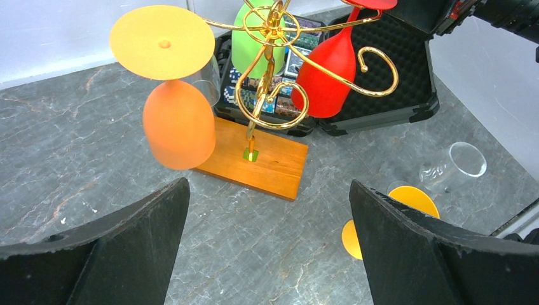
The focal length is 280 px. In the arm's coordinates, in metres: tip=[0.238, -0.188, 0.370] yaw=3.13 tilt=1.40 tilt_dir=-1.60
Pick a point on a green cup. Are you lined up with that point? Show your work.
Green cup: at (246, 46)
Where the gripper would land if it went straight down: (243, 269)
Error right in the picture ≈ -0.019 m
Error up in the picture ≈ 0.254 m
Picture right, in the arm's axes = (cos(yaw), sin(yaw)) = (cos(3.13), sin(3.13)) = (-1.000, 0.012)
Picture up, in the arm's axes = (-sin(yaw), cos(yaw)) = (-0.012, -1.000)
Move = error right × picture right + error up × picture up = -0.019 × (-1.000, 0.012) + 0.254 × (-0.012, -1.000) = (0.016, -0.254) m
Goal = tip + move = (0.238, -0.188) + (0.016, -0.254) = (0.254, -0.442) m
Distance to move = √(0.016² + (-0.254)²) = 0.255 m
Lined up (within 0.02 m)? 0.255 ≥ 0.02, so no
